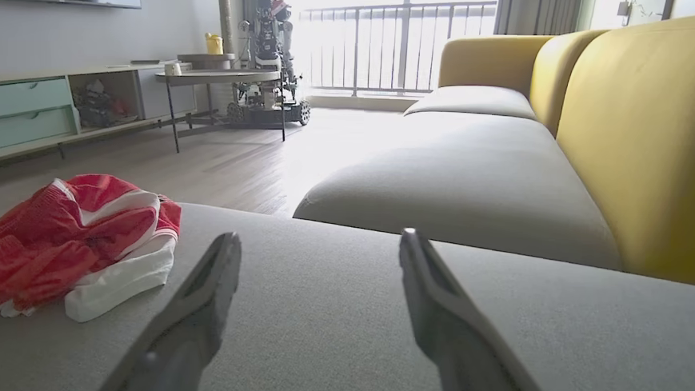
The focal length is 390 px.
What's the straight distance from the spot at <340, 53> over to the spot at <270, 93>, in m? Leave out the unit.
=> 1.27
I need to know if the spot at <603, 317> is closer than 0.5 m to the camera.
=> Yes
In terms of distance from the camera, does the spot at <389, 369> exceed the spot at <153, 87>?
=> No
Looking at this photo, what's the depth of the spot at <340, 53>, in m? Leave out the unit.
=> 4.27
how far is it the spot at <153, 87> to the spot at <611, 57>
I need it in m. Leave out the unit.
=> 2.58
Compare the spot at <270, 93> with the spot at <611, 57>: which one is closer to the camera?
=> spot at <611, 57>
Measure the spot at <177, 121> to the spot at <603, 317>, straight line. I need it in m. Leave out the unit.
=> 3.28
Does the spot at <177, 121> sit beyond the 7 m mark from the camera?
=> No
